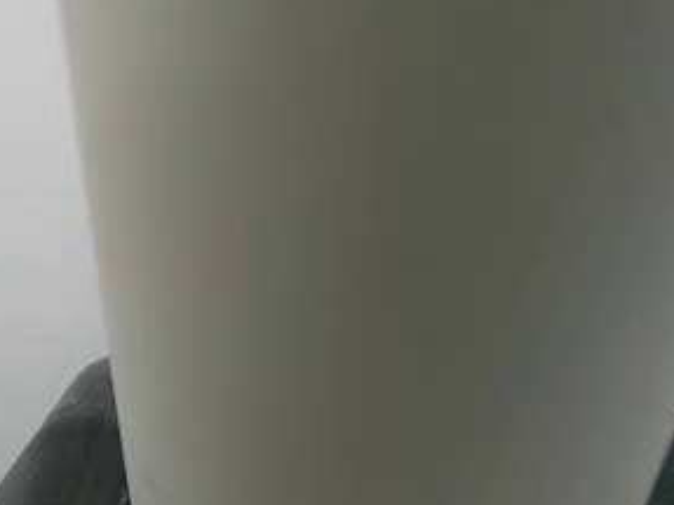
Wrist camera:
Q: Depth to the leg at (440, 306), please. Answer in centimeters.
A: 5.7 cm.
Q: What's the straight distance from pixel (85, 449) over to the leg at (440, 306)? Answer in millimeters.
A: 28 mm.
